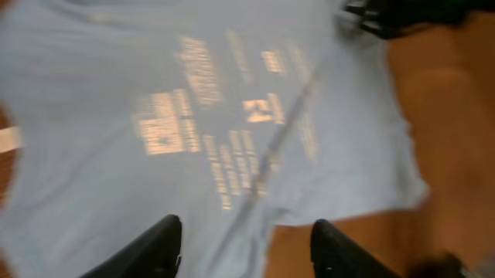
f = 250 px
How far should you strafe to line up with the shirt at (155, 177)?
left by 12.5 centimeters
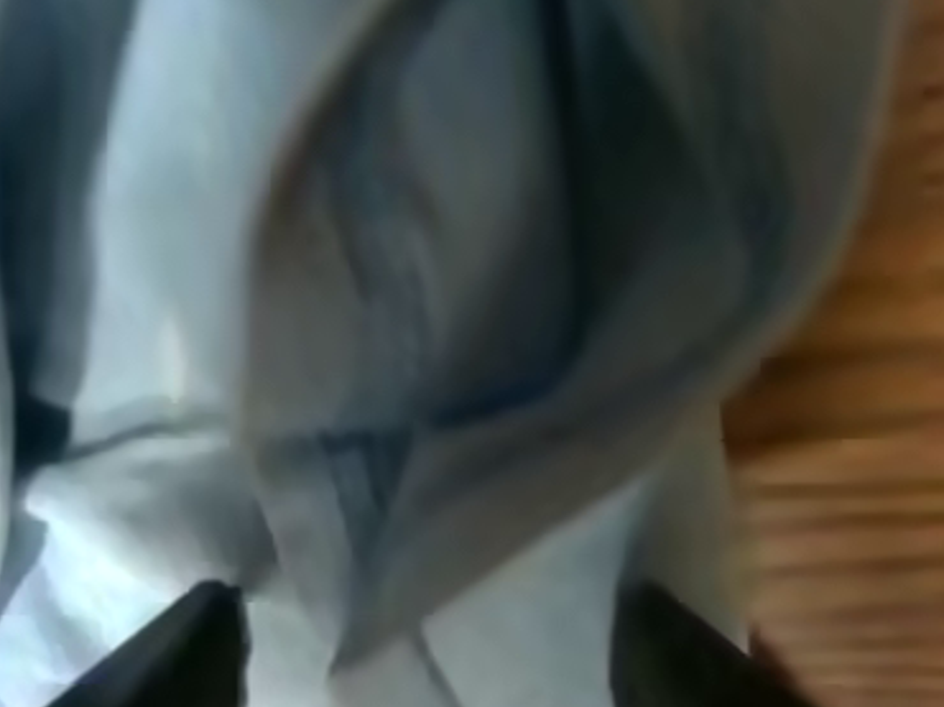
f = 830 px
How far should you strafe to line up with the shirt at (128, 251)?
left by 4.3 centimeters
